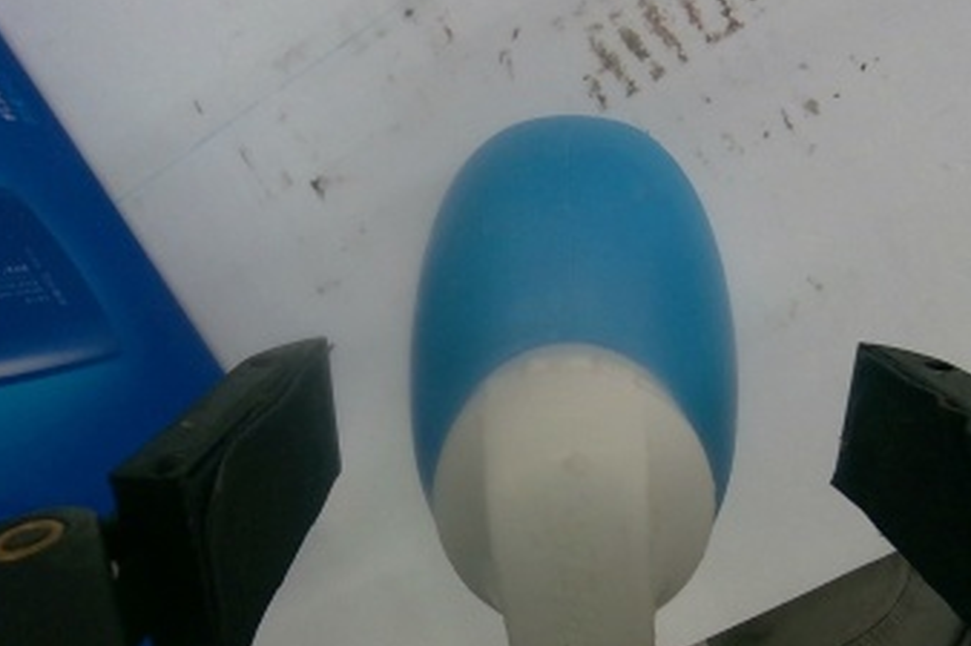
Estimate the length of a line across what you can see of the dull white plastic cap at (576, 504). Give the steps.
Real size ≈ 3.2 cm
Edges: (491, 374), (654, 621)
Size in the image = √((654 - 491)² + (621 - 374)²) = 296 px
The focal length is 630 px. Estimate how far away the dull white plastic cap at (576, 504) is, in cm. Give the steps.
Depth = focal length × real size / size in the image = 630 × 3.2 / 296 = 6.8 cm
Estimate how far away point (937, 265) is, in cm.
24.5
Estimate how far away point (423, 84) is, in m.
0.244
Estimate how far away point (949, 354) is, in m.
0.251
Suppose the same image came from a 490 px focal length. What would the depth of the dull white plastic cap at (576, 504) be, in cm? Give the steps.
Depth = focal length × real size / size in the image = 490 × 3.2 / 296 = 5.3 cm
